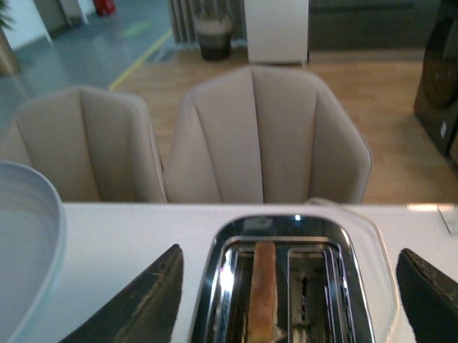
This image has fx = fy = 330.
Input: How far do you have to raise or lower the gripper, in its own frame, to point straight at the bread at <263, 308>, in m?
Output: In the gripper's frame, the vertical correction needed to align with the bread at <263, 308> is 0.142 metres down.
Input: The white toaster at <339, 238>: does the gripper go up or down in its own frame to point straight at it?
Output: To aim directly at the white toaster at <339, 238>, the end effector must shift, in its own frame, down.
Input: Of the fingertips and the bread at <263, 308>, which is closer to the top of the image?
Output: The fingertips are closer to the top edge than the bread at <263, 308>.
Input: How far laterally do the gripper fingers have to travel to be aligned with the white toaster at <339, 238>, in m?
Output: Laterally, the white toaster at <339, 238> lies away from the gripper tips by 0.072 metres right.
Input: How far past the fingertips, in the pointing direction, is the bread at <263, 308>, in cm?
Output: In the pointing direction, the distance still to close between the jaws and the bread at <263, 308> is 9.7 centimetres.
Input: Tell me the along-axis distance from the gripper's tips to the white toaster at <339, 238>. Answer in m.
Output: Measured along the approach axis, the fingertips are short of the white toaster at <339, 238> by 0.195 metres.
